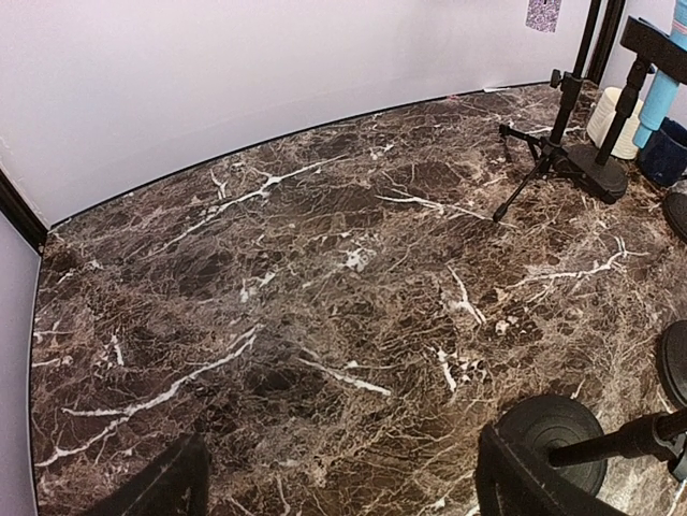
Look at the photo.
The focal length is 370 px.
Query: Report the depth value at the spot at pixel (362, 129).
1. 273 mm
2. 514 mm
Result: 2
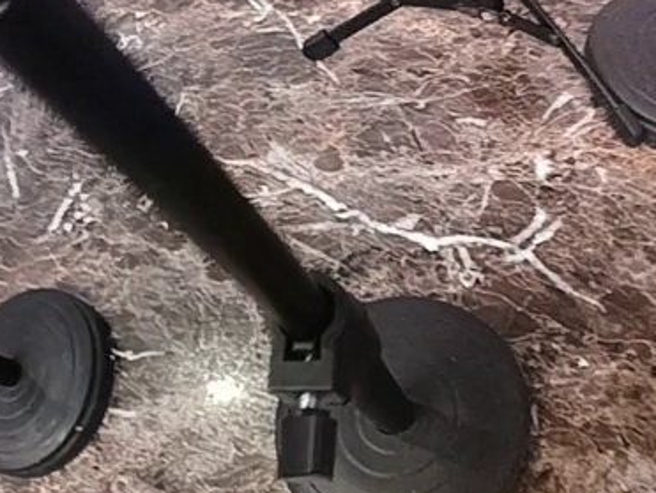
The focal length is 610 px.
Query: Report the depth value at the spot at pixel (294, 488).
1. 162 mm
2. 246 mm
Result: 2
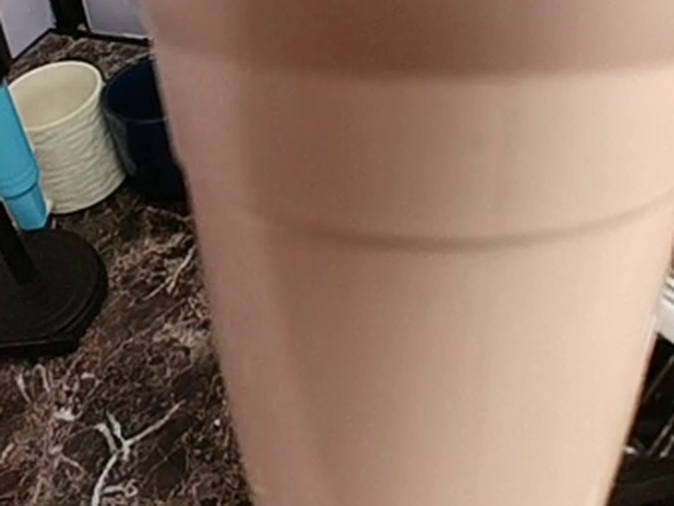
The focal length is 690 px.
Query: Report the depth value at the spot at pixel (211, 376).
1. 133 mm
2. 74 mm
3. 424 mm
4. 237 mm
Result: 3
